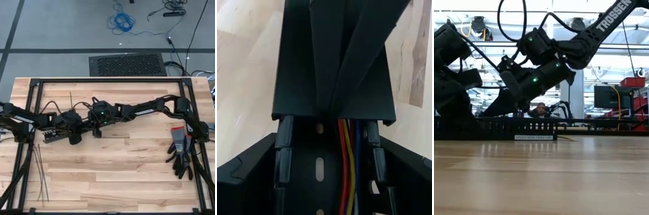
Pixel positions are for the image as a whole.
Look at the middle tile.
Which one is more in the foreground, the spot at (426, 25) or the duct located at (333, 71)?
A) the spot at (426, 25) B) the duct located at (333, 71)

B

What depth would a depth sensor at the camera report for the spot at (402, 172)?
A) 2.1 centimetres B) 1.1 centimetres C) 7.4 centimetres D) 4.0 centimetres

C

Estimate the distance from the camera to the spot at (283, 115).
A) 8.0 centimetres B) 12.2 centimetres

A

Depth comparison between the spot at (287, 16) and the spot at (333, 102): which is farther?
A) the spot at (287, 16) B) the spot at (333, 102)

A

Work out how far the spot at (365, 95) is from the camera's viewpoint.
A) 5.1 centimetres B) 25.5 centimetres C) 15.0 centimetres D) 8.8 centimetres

D

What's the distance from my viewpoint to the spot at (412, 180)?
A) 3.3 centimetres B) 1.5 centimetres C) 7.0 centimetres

C

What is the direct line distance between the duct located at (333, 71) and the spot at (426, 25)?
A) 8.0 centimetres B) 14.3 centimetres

B

